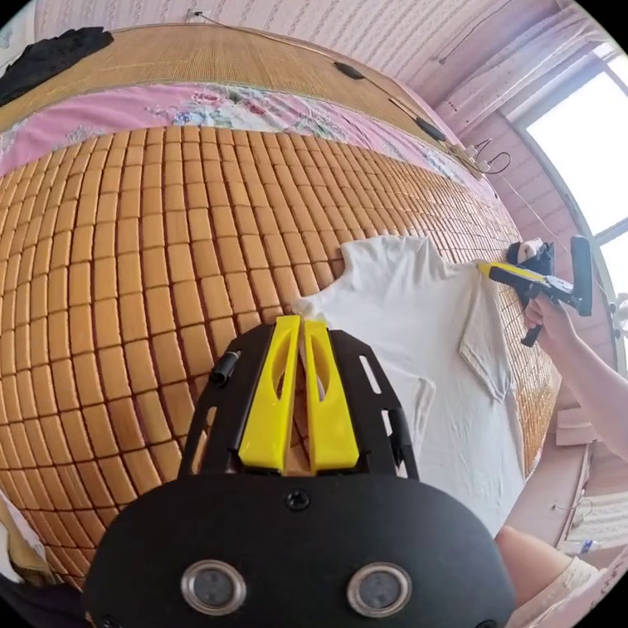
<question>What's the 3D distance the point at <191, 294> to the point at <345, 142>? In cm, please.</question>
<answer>Around 37.4 cm, point to point.</answer>
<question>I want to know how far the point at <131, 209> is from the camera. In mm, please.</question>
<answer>162 mm from the camera.</answer>
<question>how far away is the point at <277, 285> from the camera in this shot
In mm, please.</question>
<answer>Roughly 208 mm from the viewpoint.</answer>
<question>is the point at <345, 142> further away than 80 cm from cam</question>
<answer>Nope.</answer>
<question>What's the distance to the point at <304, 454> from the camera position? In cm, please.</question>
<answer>Depth: 17.3 cm.</answer>
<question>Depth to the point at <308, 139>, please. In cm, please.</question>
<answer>30.4 cm.</answer>
